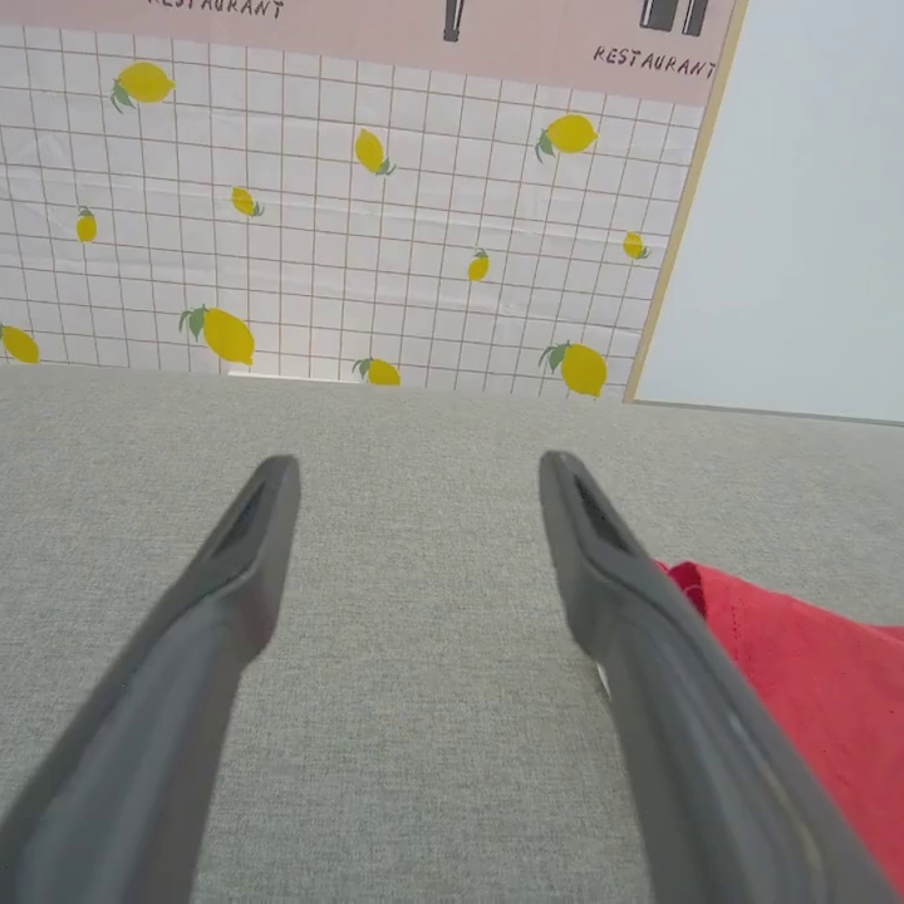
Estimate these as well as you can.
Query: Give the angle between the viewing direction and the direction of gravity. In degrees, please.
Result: 57
